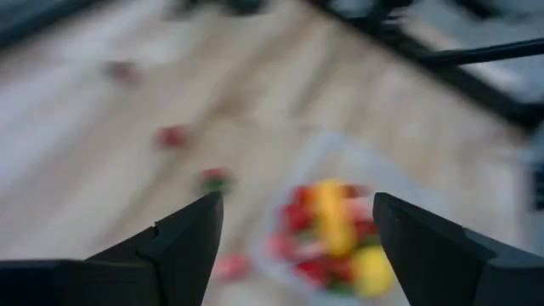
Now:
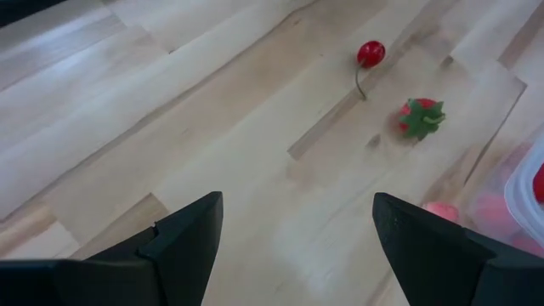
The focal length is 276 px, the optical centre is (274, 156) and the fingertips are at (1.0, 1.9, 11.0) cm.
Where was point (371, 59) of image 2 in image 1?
[174, 142]
